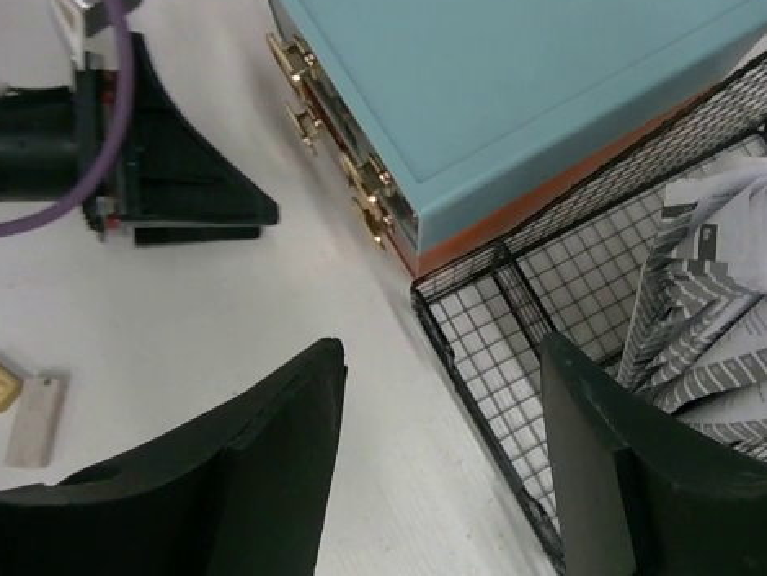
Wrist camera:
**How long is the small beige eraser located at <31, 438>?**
5.5 centimeters

